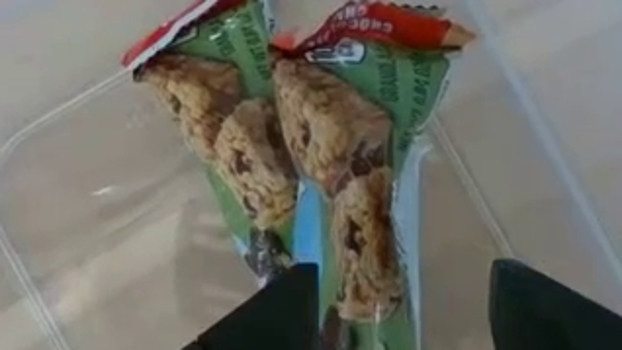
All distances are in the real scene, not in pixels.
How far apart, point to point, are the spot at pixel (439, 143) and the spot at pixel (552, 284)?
7.8 cm.
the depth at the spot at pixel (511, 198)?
16.5 cm.
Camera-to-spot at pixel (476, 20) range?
16.7 cm.
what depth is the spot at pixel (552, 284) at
9.3 cm.
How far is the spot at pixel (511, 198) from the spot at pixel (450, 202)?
1.6 cm.
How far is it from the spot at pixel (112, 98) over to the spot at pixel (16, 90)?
2.7 cm.
